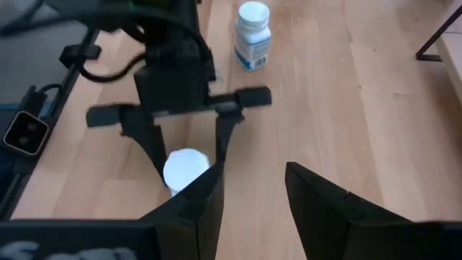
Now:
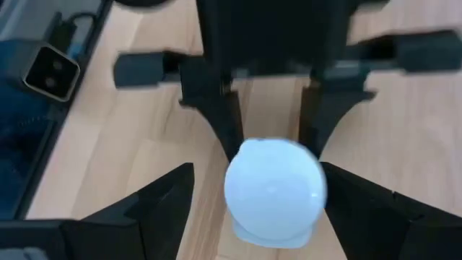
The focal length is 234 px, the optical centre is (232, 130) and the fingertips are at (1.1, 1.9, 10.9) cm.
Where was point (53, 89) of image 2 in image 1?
[26, 146]
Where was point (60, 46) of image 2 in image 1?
[33, 112]
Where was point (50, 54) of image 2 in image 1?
[26, 118]
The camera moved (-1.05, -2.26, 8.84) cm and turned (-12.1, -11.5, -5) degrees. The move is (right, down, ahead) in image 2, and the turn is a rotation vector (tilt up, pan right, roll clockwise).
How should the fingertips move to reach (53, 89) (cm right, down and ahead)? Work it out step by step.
In image 1: (26, 146)
Lens distortion: small
With the camera's turn undone = (26, 146) rotated by (12.1, 11.5, 5) degrees = (97, 83)
Disparity in x = 97 - 53 = 44 px
Pixels from centre = 97 - 232 = -135 px
Depth = (focal length · move right - pixels from centre · move ahead) / disparity = (234 · (-1.05) - (-135) · 8.84) / 44 = (-245.7 - (-1193.4)) / 44 = 947.7 / 44 = 21.5 cm
Right of the camera ≈ -16.6 cm
Down from the camera ≈ -3.9 cm
From the fingertips = (right, down, depth) - fingertips = (-16.6, -3.9, 21.5) - (1.1, 1.9, 10.9) = (-17.7, -5.8, 10.6) cm
Would the fingertips close on that exact spot? no
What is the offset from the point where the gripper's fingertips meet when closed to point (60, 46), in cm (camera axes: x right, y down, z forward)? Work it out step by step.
In image 1: (33, 112)
Lens distortion: small
With the camera's turn undone = (33, 112) rotated by (12.1, 11.5, 5) degrees = (101, 52)
Disparity in x = 101 - 60 = 41 px
Pixels from centre = 101 - 232 = -131 px
Depth = (focal length · move right - pixels from centre · move ahead) / disparity = (234 · (-1.05) - (-131) · 8.84) / 41 = (-245.7 - (-1158.04)) / 41 = 912.34 / 41 = 22.3 cm
Right of the camera ≈ -16.6 cm
Down from the camera ≈ -8.1 cm
From the fingertips = (right, down, depth) - fingertips = (-16.6, -8.1, 22.3) - (1.1, 1.9, 10.9) = (-17.7, -10.0, 11.4) cm
Would the fingertips close on that exact spot? no
